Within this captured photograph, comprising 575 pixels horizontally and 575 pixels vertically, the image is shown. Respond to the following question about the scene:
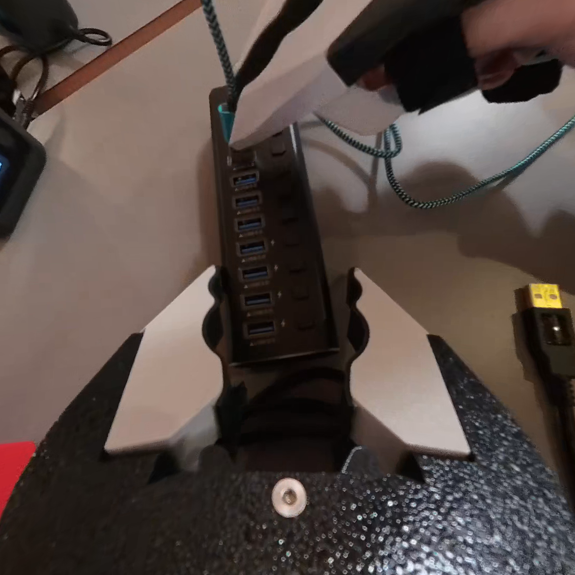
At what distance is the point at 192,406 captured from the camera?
6.8cm

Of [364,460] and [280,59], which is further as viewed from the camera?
[280,59]

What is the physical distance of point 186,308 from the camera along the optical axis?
0.101 meters

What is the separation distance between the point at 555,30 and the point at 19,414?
0.902ft

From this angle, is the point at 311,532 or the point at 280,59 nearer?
the point at 311,532

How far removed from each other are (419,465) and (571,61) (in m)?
0.138

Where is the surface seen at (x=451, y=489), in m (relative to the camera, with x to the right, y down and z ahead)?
(0.031, 0.038, 0.053)

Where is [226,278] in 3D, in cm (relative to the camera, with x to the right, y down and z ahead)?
(-3.0, -0.4, 14.0)

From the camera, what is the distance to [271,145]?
15.9 centimetres

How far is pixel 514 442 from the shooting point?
6.1 cm

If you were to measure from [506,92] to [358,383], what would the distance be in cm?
16.2

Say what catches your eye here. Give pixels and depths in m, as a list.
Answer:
- black hub (269, 237): 0.143 m
- worktop (110, 214): 0.188 m

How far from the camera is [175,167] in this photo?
0.637 feet

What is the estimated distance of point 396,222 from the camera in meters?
0.163

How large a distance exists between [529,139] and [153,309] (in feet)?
0.774

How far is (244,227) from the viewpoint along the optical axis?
14.7 centimetres

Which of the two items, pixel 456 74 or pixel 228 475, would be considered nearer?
pixel 228 475

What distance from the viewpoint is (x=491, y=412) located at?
0.067m
